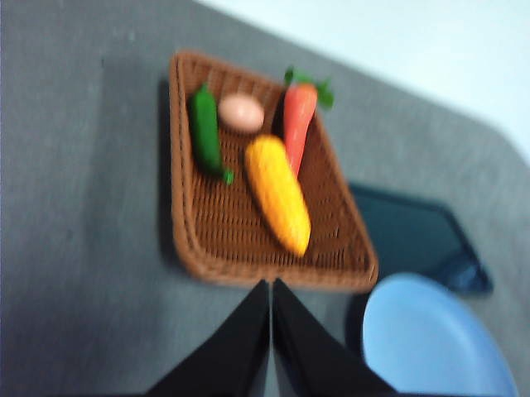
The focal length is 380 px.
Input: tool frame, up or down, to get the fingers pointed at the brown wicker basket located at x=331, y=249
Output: down
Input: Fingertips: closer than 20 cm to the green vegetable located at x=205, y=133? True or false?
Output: false
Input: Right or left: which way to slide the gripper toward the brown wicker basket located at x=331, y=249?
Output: right
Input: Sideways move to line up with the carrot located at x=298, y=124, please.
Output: right by 3.2 cm
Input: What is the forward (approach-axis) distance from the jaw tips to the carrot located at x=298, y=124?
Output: about 35.9 cm
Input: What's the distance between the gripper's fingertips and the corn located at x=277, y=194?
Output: about 25.9 cm
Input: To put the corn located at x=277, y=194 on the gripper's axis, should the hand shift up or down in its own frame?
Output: down
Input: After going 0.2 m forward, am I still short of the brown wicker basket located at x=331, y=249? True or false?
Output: true
